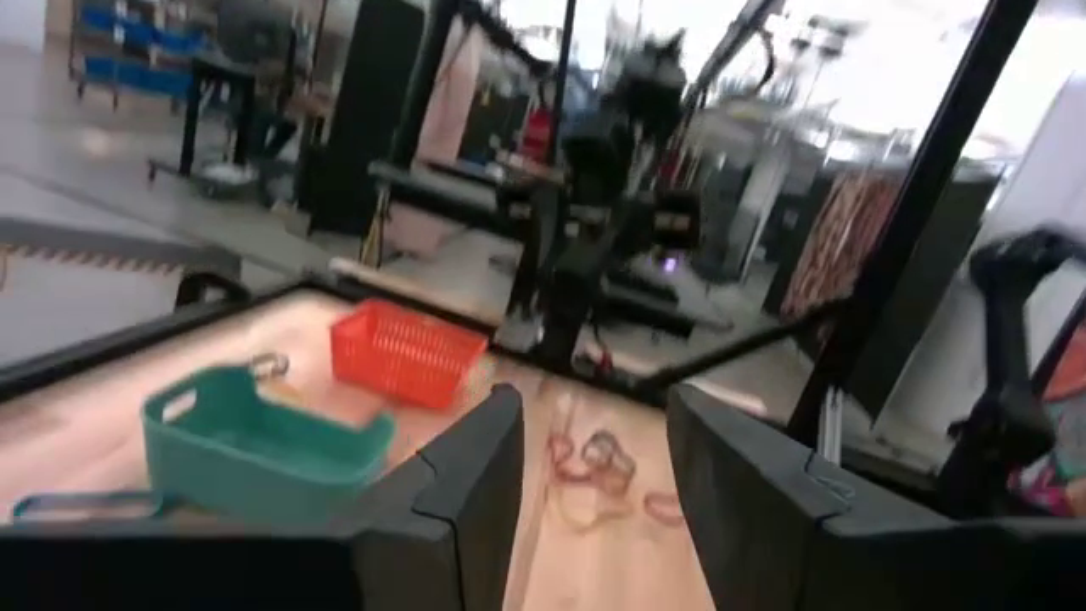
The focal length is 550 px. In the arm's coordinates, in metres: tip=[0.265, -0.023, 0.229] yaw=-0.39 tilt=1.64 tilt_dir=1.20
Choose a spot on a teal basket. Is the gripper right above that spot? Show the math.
Teal basket: at (209, 448)
Going straight down, the gripper lands: below the picture
Error right in the picture ≈ -0.167 m
Error up in the picture ≈ 0.197 m
Picture right, in the arm's axes = (cos(yaw), sin(yaw)) = (cos(-0.39), sin(-0.39)) = (0.925, -0.380)
Picture up, in the arm's axes = (-sin(yaw), cos(yaw)) = (0.380, 0.925)
Move = error right × picture right + error up × picture up = -0.167 × (0.925, -0.380) + 0.197 × (0.380, 0.925) = (-0.080, 0.246) m
Target = tip + move = (0.265, -0.023) + (-0.080, 0.246) = (0.185, 0.223) m
Distance to move = √((-0.080)² + 0.246²) = 0.259 m
Lined up (within 0.02 m)? 0.259 ≥ 0.02, so no
